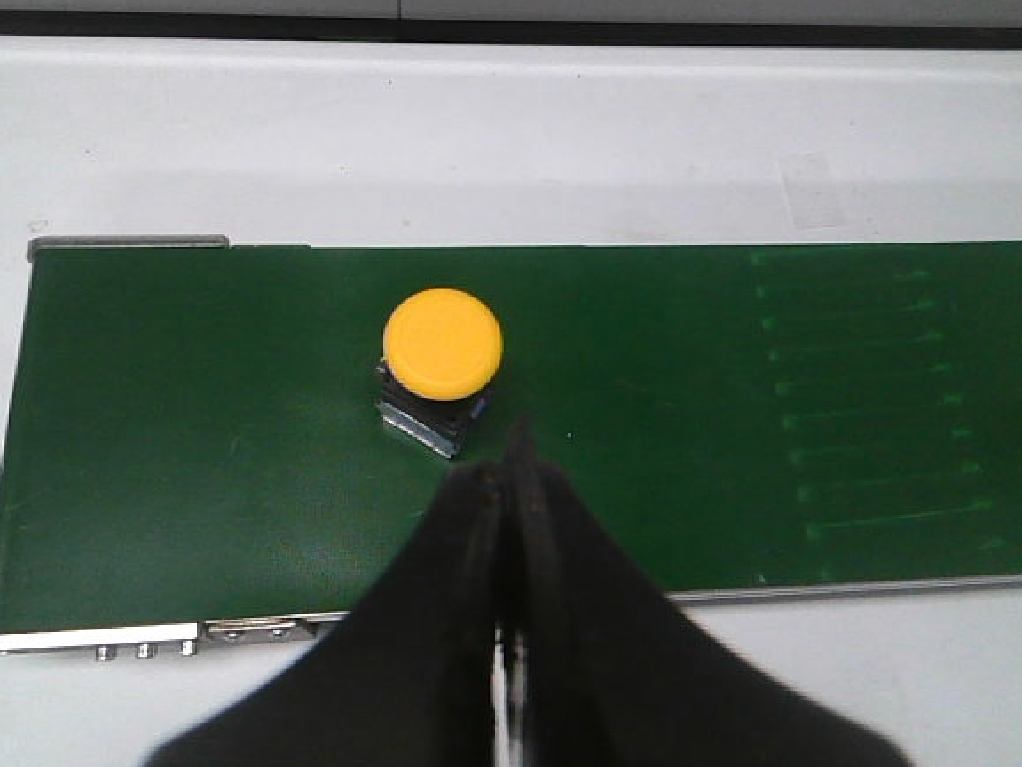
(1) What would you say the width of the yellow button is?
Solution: roughly 39 mm
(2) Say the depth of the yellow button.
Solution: I'd say 293 mm.
